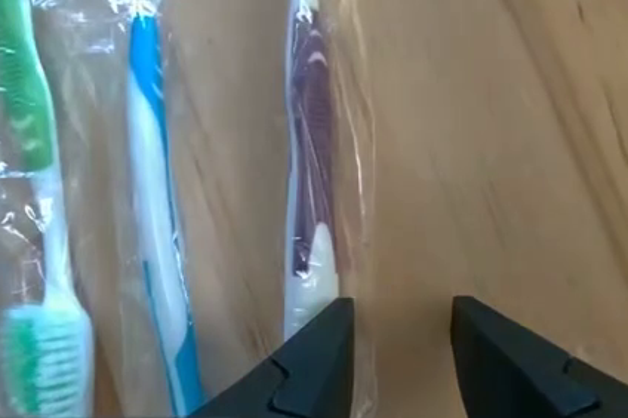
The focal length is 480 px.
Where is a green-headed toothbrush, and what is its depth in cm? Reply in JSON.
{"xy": [45, 344], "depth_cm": 11.2}
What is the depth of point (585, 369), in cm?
7.0
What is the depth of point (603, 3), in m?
0.107
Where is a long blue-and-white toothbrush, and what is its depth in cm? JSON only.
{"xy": [159, 237], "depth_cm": 11.7}
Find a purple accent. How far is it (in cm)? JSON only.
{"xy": [311, 92], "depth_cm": 11.6}
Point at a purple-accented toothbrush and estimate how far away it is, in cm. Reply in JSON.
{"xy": [311, 230], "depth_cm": 11.4}
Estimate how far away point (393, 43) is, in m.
0.113
